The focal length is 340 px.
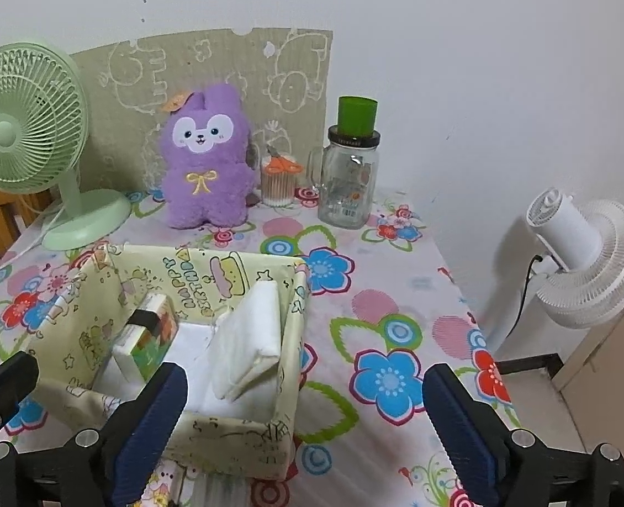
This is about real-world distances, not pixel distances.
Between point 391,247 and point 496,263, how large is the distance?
43.7 centimetres

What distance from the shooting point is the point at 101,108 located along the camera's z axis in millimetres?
471

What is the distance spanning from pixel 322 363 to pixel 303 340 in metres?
0.033

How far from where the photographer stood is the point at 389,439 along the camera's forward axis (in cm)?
24.4

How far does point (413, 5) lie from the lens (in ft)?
1.376

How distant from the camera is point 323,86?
50.2cm

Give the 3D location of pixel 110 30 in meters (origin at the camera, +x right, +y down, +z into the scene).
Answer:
(-0.323, -0.373, 0.393)

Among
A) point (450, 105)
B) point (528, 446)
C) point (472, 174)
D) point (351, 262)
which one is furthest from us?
point (472, 174)

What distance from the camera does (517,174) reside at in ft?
1.988

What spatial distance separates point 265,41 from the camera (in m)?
0.448

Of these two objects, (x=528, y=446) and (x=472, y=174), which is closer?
(x=528, y=446)

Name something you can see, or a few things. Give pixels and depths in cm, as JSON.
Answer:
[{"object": "white tissue pack", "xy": [252, 340], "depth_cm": 22.4}, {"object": "cartoon tissue packet", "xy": [149, 506], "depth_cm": 16.3}, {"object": "purple plush", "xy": [207, 155], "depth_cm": 44.1}, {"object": "small banded pack", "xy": [147, 334], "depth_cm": 24.9}, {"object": "white floor fan", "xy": [583, 263], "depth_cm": 49.5}, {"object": "yellow cartoon-print fabric box", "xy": [246, 442], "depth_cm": 16.1}]

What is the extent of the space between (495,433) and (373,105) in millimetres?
409

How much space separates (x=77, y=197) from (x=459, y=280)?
31.97 inches

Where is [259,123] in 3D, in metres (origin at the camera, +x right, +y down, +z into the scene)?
(-0.085, -0.216, 0.530)

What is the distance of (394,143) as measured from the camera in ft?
1.856

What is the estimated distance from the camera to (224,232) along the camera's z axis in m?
0.471

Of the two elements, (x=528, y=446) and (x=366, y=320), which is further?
(x=366, y=320)
